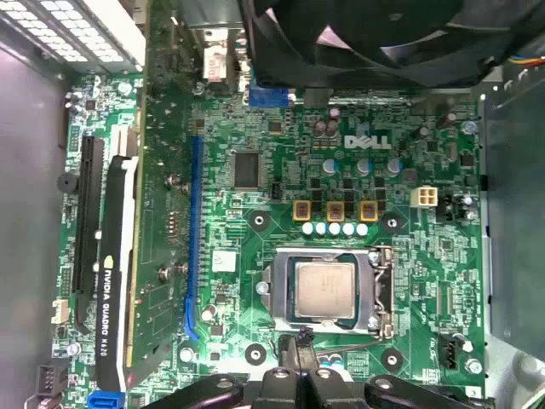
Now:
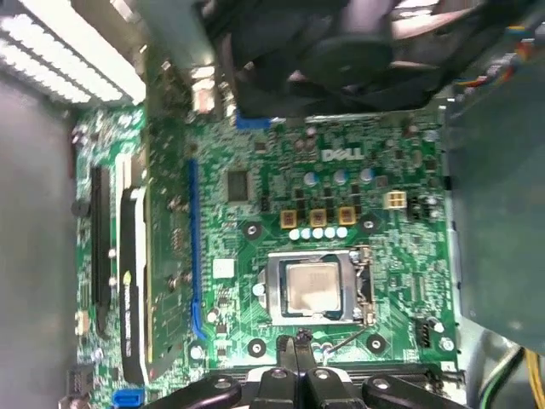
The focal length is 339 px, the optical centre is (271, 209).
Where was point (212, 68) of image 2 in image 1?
[227, 31]
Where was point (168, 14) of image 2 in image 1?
out of view
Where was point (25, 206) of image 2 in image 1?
out of view
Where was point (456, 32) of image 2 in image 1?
out of view
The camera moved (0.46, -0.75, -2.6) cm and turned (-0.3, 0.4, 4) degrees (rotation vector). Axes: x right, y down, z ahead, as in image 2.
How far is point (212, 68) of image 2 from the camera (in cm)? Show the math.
Same point in image 1: (227, 31)
Lens distortion: small
Without the rotation = (227, 31) rotated by (0.3, -0.4, -4) degrees = (212, 32)
Disparity in y = 32 - 68 = -36 px
Pixels from centre = 32 - 209 = -177 px
Depth = (focal length * move down - pixels from centre * move ahead) / disparity = (339 * (-0.75) - (-177) * (-2.6)) / (-36) = (-254.25 - 460.2) / (-36) = -714.45 / (-36) = 19.8 cm
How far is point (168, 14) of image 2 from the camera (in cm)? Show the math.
Same point in image 1: out of view, so can't triangulate
Depth by eye: about 13.5 cm
